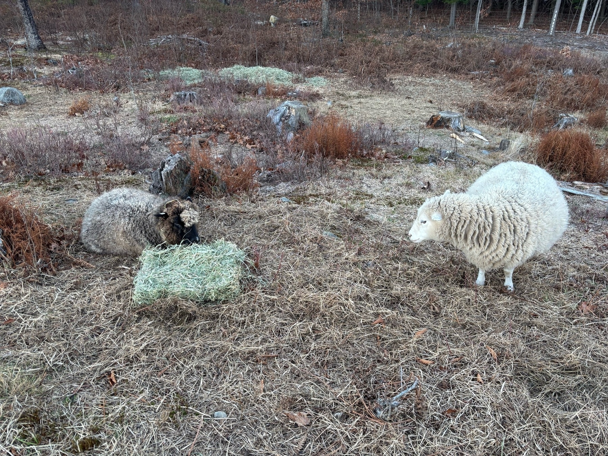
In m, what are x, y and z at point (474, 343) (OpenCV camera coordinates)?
(1.70, 1.15, 3.61)

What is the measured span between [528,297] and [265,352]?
10.3 feet

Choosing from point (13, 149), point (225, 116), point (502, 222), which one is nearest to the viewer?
point (502, 222)

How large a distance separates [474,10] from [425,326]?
1816 inches

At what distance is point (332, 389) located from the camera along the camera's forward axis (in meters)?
3.08

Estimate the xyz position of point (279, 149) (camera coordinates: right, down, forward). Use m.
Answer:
(-0.55, -1.78, 8.20)

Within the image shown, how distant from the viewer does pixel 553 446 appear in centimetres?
274

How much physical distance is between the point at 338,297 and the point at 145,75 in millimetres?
14373

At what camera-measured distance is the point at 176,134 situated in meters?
9.27

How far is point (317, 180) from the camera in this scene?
702cm

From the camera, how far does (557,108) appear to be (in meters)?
12.6

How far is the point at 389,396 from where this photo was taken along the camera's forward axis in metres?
3.06

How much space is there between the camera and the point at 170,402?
2945 millimetres

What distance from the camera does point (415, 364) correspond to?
3.37 meters

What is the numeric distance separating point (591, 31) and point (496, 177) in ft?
122

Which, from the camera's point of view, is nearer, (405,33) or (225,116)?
(225,116)

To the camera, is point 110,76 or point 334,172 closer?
point 334,172

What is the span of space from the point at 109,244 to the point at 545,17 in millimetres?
47318

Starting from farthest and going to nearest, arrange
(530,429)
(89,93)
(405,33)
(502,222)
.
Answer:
(405,33) > (89,93) > (502,222) > (530,429)

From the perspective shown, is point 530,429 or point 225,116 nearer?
point 530,429

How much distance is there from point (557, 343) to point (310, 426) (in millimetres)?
2646

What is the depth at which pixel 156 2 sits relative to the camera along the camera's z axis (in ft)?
78.4

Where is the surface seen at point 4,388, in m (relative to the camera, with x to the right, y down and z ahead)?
(-2.31, 1.24, 2.80)
